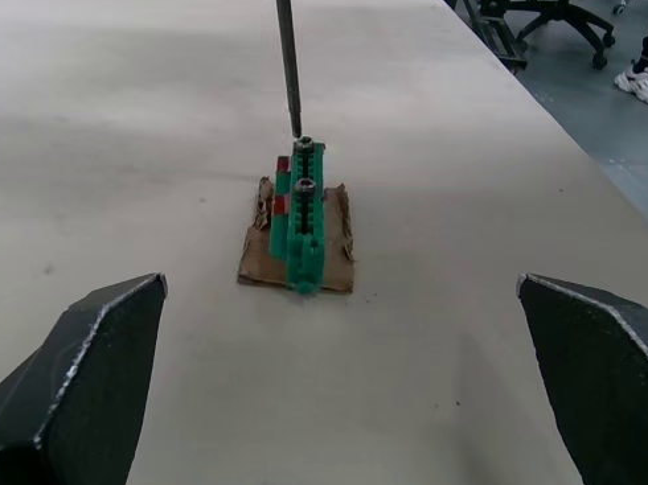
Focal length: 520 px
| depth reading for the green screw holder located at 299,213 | 12.8 cm. |
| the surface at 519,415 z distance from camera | 10.7 cm. |
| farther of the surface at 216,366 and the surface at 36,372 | The surface at 216,366. |
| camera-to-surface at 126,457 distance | 7.5 cm. |
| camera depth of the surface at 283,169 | 15.0 cm. |
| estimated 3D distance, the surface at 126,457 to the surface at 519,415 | 7.7 cm. |
